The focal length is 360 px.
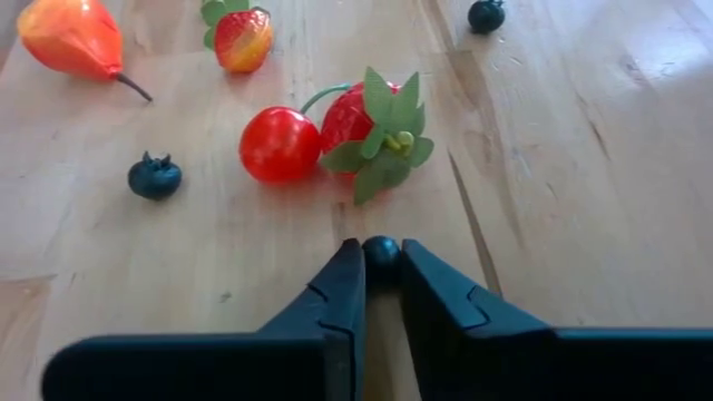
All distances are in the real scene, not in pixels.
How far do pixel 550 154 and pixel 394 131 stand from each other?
0.210ft

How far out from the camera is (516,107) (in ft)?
0.447

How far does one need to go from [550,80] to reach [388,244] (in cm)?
9.8

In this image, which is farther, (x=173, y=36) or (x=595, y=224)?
(x=173, y=36)

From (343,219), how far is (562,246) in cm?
6.9

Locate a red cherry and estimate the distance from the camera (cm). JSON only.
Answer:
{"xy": [280, 143], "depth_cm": 11.1}

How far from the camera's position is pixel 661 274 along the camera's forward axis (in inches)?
4.24

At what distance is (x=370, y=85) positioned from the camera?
3.81 inches

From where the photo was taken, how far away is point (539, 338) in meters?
0.042

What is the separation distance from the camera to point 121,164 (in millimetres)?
127

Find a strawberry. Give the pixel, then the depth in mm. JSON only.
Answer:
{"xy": [368, 120], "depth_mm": 102}

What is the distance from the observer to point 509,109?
13.6 centimetres

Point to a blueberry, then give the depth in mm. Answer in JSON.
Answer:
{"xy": [154, 176], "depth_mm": 115}

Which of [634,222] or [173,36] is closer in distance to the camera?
[634,222]

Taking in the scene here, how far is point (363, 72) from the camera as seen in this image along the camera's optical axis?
145 mm

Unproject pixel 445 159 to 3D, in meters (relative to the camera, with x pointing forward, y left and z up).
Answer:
(0.126, -0.033, 0.014)

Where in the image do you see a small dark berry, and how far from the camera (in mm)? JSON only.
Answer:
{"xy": [381, 253], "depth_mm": 104}

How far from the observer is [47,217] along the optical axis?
0.389ft

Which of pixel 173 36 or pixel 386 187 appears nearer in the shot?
pixel 386 187

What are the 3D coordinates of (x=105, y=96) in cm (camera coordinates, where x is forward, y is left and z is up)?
(14.1, 9.7, 4.1)

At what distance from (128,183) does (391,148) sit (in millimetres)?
85
